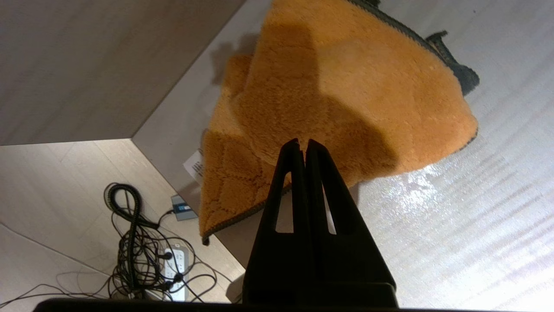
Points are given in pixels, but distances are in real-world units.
measured distance the spot at <198, 60> to the spot at <471, 242>: 25.5 cm
cloth pixel: <346, 99>
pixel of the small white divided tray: Not in view
direct distance the spot at <469, 63>–the spot at <203, 274>: 111.9 cm
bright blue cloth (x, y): Not in the image
